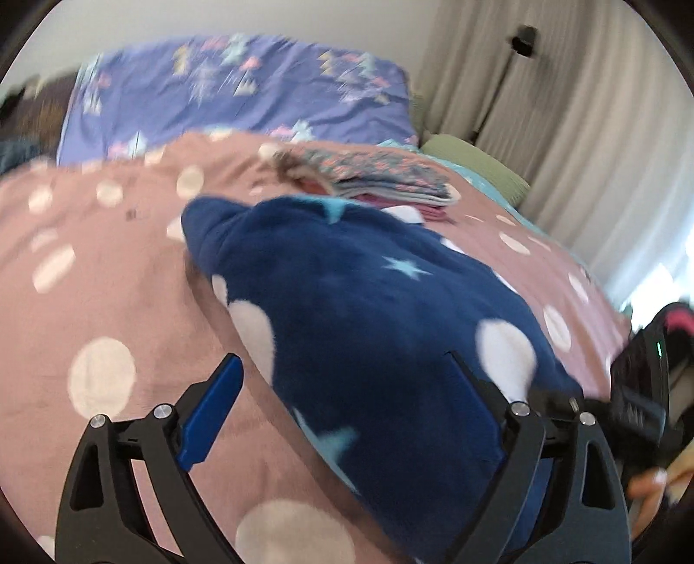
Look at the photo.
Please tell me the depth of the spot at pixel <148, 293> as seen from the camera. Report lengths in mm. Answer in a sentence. The spot at pixel <148, 293> appears at a camera distance of 187 mm.
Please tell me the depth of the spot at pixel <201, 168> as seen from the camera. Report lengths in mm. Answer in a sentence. The spot at pixel <201, 168> appears at a camera distance of 487 mm.
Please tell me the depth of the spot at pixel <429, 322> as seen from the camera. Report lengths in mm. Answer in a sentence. The spot at pixel <429, 322> appears at a camera distance of 125 mm.
